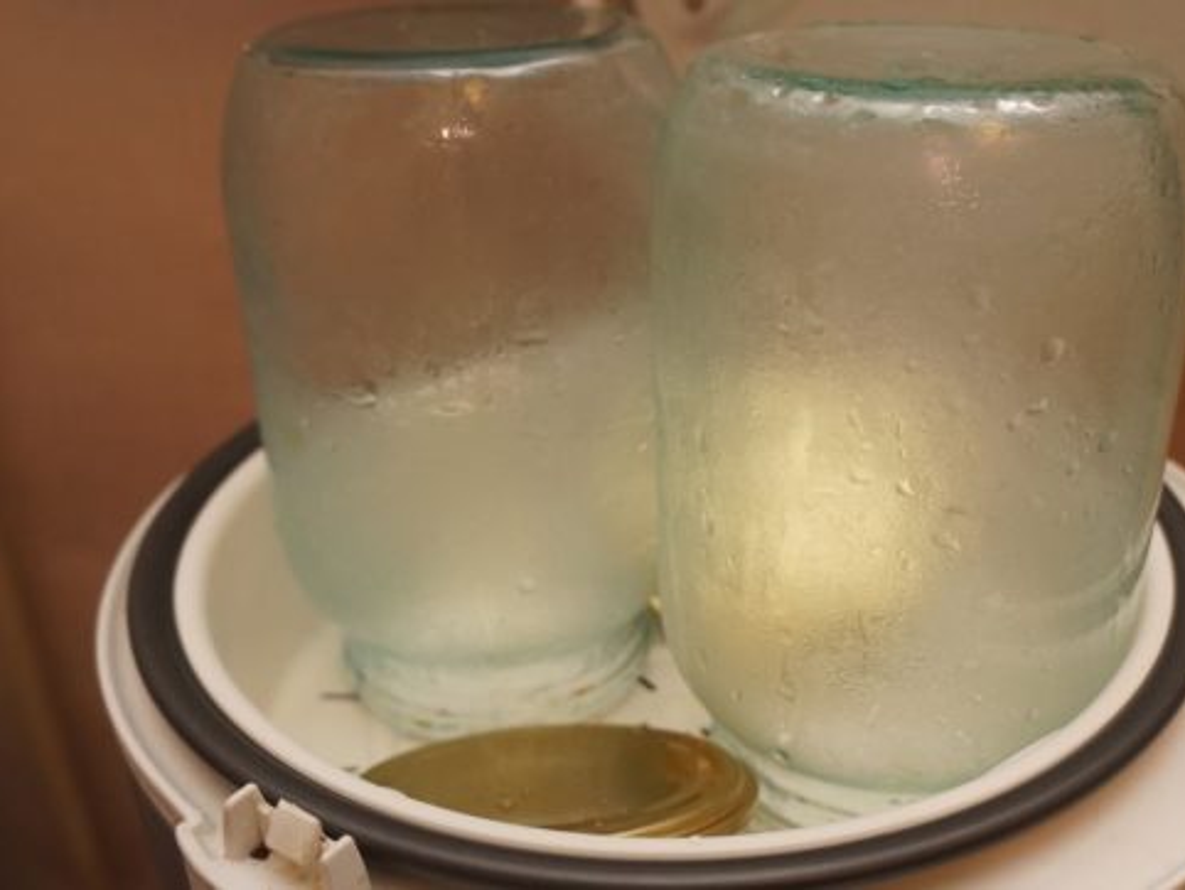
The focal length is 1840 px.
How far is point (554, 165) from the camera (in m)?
0.406
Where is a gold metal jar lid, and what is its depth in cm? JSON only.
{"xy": [581, 783], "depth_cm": 40.0}
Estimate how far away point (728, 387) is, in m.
0.374
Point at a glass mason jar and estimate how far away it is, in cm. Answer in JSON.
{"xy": [910, 387], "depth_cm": 36.0}
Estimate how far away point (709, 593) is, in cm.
39.2
